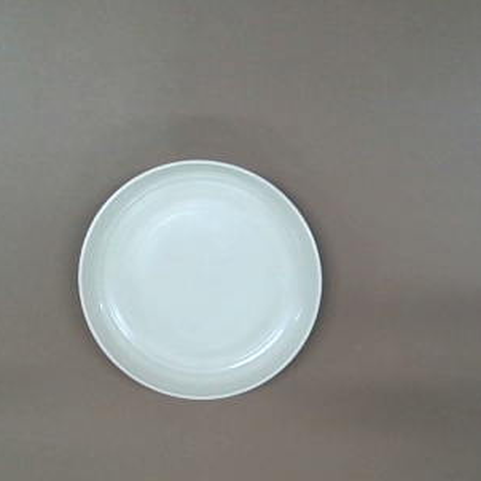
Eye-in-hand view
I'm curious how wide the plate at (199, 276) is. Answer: 7.8 inches
